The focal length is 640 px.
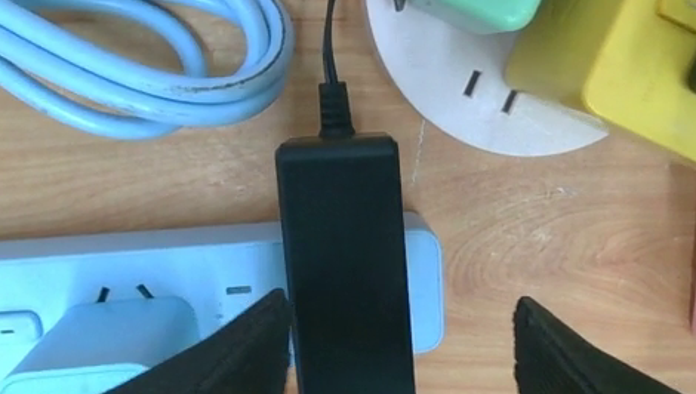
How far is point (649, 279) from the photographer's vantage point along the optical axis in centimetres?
23.5

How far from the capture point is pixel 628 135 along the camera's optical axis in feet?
0.458

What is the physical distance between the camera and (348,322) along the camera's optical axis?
0.158 meters

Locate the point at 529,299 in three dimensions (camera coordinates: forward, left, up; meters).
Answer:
(0.145, -0.042, -0.024)

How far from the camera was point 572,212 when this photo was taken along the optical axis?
0.228 metres

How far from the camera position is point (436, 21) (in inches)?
7.20

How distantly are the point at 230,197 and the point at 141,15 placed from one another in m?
0.064

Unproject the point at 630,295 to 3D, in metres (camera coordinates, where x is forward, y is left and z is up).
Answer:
(0.236, -0.109, -0.038)

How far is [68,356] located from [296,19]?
0.394 feet

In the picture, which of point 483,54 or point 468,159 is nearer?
point 483,54

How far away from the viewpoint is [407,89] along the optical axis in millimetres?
188

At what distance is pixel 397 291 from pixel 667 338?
0.479 ft

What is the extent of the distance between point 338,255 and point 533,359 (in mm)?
55

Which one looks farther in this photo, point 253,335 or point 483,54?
point 483,54

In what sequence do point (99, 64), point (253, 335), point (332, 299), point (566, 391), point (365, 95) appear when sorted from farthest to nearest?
1. point (365, 95)
2. point (99, 64)
3. point (332, 299)
4. point (253, 335)
5. point (566, 391)

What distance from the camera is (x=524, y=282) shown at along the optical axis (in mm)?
234

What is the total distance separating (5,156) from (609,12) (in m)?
0.192

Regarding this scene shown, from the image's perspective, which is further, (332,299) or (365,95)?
(365,95)

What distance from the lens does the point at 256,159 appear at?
22.2cm

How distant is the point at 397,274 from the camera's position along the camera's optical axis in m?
0.156

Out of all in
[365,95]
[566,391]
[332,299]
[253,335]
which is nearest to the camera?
[566,391]

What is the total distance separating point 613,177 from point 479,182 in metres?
0.050

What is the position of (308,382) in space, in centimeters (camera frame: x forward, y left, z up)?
(16.0, 1.0, -4.7)
